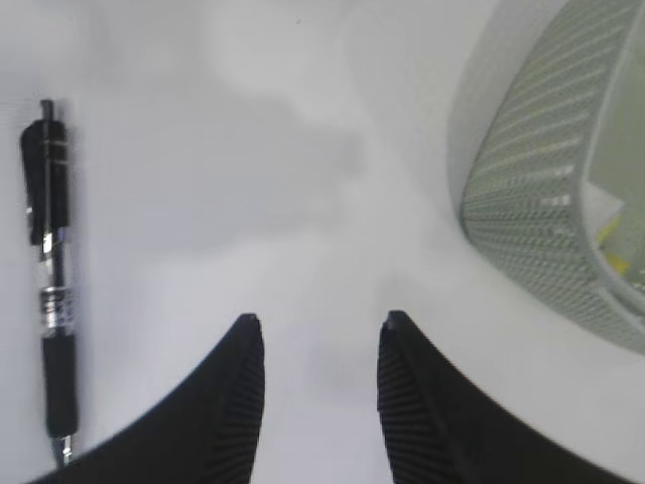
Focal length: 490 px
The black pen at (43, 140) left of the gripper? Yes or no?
yes
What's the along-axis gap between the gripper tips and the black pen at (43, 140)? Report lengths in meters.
0.091
